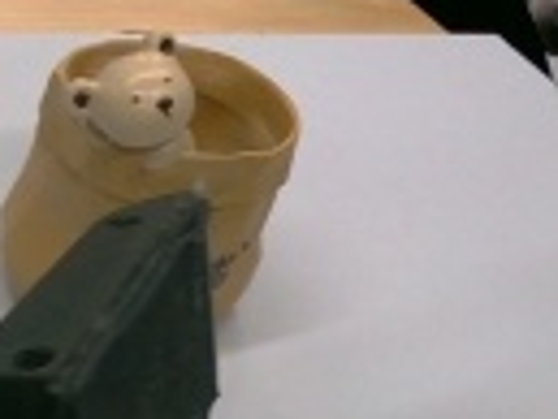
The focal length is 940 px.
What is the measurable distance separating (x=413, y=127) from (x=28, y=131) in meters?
0.200

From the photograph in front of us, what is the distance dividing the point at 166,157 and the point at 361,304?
0.413ft

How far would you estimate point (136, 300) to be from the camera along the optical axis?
83mm

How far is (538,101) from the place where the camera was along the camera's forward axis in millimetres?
578

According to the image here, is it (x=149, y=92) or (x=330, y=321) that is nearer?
(x=149, y=92)

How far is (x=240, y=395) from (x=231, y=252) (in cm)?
4.8

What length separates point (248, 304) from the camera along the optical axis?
0.350 m

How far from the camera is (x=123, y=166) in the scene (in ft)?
0.894

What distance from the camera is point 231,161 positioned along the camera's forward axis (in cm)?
28.2

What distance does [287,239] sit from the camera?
38.8cm

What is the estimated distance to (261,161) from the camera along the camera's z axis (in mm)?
290

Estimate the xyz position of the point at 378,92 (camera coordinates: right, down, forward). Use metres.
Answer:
(0.057, -0.065, 0.519)

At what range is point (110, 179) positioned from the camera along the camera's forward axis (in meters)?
0.276

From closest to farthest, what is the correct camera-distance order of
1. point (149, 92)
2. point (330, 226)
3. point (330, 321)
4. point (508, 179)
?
1. point (149, 92)
2. point (330, 321)
3. point (330, 226)
4. point (508, 179)

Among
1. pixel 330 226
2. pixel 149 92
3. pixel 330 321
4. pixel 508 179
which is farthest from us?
pixel 508 179

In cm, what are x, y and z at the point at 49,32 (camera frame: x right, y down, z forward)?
(-10.6, -8.4, 46.3)

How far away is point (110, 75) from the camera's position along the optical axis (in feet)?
0.847

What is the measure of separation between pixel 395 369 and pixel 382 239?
78 mm

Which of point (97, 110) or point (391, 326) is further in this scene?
point (391, 326)

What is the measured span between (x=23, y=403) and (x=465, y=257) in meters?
0.358

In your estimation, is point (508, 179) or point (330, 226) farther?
point (508, 179)

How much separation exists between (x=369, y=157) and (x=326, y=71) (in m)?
0.081

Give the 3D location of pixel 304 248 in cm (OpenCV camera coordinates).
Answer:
(1.2, 1.6, 38.6)
